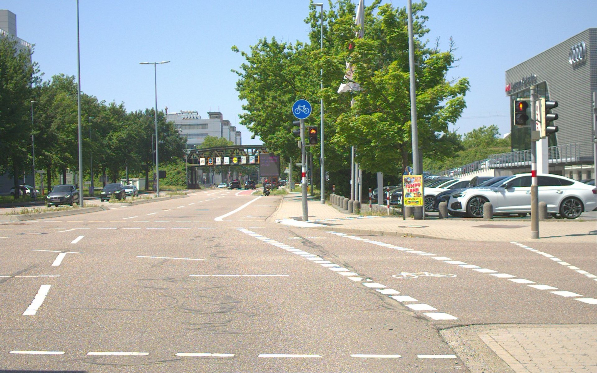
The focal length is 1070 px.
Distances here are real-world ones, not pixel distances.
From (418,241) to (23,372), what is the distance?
51.6 feet

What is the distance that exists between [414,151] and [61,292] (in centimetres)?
2257

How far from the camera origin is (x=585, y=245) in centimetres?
2074

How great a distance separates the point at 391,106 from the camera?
34053 millimetres

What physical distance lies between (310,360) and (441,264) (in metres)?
8.37

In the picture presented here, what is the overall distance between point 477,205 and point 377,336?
23.1 metres

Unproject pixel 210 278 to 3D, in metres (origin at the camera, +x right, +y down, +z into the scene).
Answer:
(-1.20, 1.32, 14.83)

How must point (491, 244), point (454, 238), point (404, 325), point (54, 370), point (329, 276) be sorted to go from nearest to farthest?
point (54, 370) → point (404, 325) → point (329, 276) → point (491, 244) → point (454, 238)

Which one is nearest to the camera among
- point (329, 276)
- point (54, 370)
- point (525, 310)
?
point (54, 370)

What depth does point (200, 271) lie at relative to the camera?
15796mm

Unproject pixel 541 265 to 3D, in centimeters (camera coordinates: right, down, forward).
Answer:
(376, 126, 1634)

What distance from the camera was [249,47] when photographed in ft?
220

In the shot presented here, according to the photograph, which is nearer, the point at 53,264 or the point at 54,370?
the point at 54,370

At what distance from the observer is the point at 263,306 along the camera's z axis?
11.8 metres

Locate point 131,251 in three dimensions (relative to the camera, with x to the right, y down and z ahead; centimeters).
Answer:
(-310, 129, 1998)

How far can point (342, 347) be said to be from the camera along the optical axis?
9.10 metres

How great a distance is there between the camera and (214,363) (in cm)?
838

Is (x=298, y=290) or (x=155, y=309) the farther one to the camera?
(x=298, y=290)

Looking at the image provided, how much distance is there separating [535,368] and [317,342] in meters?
2.02

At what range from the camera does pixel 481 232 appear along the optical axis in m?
24.8

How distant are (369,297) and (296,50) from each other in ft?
178

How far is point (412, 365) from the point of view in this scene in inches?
326
